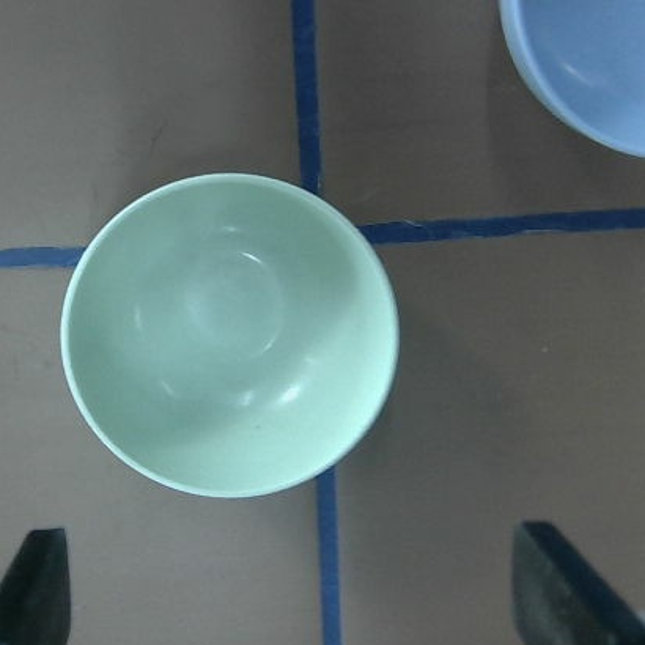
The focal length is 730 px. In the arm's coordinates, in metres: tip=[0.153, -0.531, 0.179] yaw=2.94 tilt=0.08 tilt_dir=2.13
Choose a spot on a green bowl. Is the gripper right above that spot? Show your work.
Green bowl: pixel (230, 331)
Spot straight below the gripper: (235, 334)
Gap right in the image ~ -0.002 m
Gap up in the image ~ 0.002 m
Image right, in the arm's axes = (cos(yaw), sin(yaw)) = (cos(2.94), sin(2.94)) = (-0.980, 0.200)
Image up, in the arm's axes = (-sin(yaw), cos(yaw)) = (-0.200, -0.980)
Move = gap right * image right + gap up * image up = -0.002 * (-0.980, 0.200) + 0.002 * (-0.200, -0.980) = (0.002, -0.002) m
Target = tip + move = (0.153, -0.531) + (0.002, -0.002) = (0.155, -0.533) m
Length of the move = sqrt(0.002**2 + (-0.002)**2) = 0.003 m
Lined up (within 0.02 m)? 0.003 < 0.02, so yes
